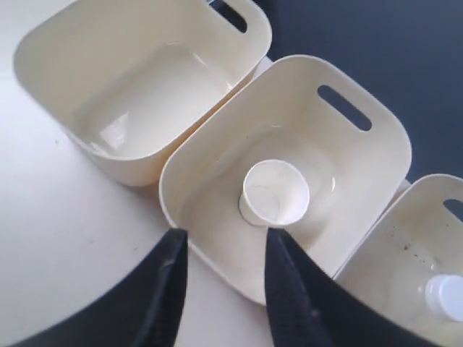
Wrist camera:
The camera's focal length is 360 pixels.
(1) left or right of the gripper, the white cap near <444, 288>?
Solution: Right
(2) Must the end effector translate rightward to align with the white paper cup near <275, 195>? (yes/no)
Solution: Yes
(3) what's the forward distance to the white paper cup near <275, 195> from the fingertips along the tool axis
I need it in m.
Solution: 0.323 m
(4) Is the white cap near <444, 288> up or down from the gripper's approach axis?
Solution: Down
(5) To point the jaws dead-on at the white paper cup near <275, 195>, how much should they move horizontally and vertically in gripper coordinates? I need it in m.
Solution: Right 0.065 m, then down 0.139 m
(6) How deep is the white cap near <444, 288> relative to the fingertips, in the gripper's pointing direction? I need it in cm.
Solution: 14.4 cm
